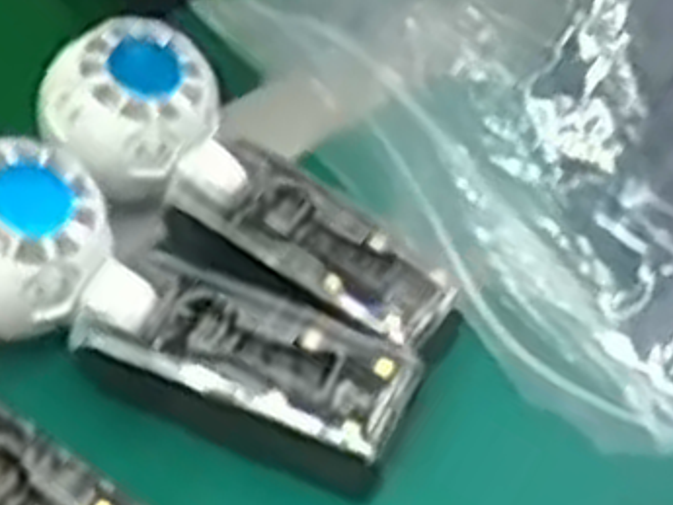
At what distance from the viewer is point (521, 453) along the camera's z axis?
477mm

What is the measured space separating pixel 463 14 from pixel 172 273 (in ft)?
0.543

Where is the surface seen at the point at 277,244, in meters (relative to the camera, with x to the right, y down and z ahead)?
(-0.020, -0.003, 0.528)

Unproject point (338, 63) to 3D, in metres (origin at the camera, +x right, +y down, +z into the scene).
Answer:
(0.001, -0.067, 0.540)

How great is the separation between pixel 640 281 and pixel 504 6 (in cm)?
17.0

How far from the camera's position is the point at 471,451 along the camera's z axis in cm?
48.1

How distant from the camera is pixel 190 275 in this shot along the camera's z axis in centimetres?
51.5

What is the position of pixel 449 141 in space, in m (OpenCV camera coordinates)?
(0.037, -0.037, 0.506)

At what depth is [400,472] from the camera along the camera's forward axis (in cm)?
49.0

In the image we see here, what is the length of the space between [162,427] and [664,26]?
233 mm

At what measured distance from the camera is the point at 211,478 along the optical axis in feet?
1.653

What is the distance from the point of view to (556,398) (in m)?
0.467

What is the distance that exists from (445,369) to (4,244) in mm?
144

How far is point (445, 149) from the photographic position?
1.661 ft

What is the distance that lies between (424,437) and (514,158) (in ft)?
0.309

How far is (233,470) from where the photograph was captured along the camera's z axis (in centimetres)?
50.3

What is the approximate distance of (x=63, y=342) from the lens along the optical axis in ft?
1.689

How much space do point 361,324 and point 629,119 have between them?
0.386 ft
